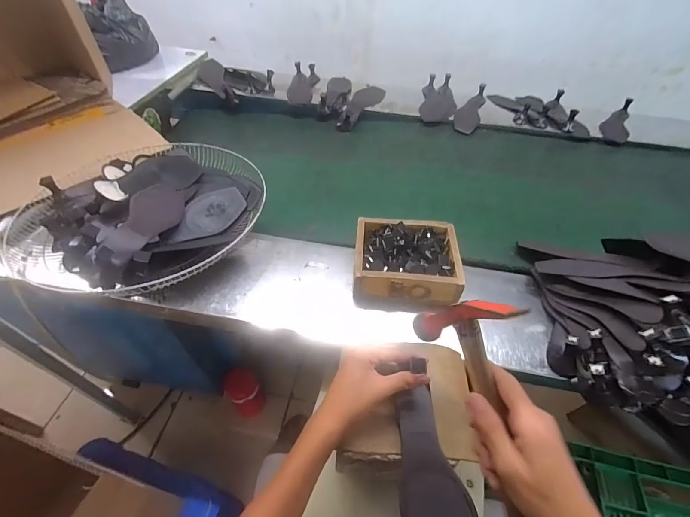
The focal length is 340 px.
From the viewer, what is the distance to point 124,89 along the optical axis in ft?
3.58

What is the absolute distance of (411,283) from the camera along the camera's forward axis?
0.55 meters

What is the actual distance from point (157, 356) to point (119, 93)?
863mm

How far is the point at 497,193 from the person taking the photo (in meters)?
0.77

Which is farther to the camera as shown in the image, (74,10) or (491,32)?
(491,32)

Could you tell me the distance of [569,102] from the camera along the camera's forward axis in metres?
1.82

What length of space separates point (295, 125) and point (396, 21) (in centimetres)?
108.2

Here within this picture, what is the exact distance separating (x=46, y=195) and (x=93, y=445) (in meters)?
0.65

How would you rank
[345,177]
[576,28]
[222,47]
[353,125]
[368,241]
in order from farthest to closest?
[222,47]
[576,28]
[353,125]
[345,177]
[368,241]

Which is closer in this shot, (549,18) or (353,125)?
(353,125)

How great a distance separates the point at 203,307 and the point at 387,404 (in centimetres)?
34.3

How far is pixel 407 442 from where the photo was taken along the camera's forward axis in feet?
1.35

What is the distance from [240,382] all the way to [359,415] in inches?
32.32

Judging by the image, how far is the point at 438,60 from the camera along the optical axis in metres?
1.77

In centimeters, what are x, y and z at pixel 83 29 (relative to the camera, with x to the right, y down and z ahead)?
(-69.7, -61.1, 89.8)

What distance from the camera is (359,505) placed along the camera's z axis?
49.6 centimetres

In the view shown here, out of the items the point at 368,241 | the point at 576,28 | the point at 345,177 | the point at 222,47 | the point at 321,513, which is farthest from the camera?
the point at 222,47

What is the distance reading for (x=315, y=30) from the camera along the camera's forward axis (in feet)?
5.76

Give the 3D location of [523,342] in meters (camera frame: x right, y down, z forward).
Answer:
(0.286, 0.136, 0.542)

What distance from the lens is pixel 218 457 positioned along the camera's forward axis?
1.17 meters

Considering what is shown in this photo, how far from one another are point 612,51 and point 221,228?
208.4 centimetres

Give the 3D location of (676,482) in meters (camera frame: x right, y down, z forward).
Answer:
(0.588, 0.397, 0.598)

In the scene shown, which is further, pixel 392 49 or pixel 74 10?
pixel 392 49
